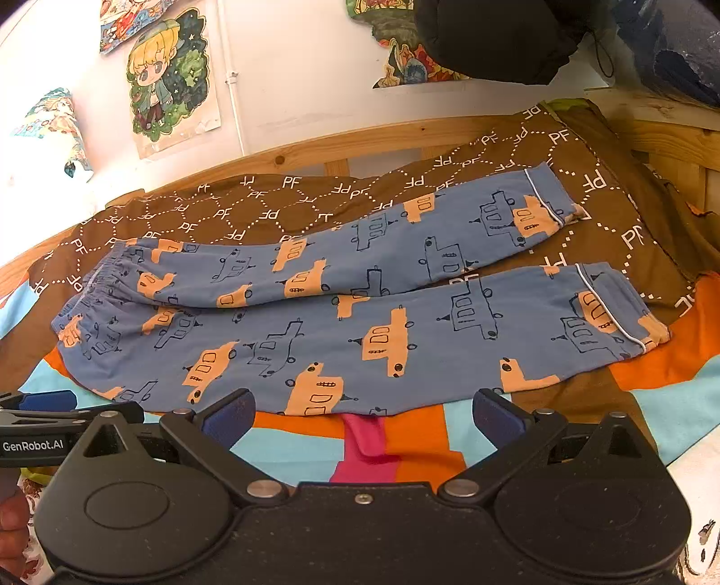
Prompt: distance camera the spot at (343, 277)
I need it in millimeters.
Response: around 360 millimetres

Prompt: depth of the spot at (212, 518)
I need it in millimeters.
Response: around 44 millimetres

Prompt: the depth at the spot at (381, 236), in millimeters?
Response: around 407 millimetres

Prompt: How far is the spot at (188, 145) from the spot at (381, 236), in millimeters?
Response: around 576 millimetres

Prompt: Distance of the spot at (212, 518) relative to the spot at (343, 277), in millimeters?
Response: around 324 millimetres

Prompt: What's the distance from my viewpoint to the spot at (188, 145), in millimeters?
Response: around 639 millimetres

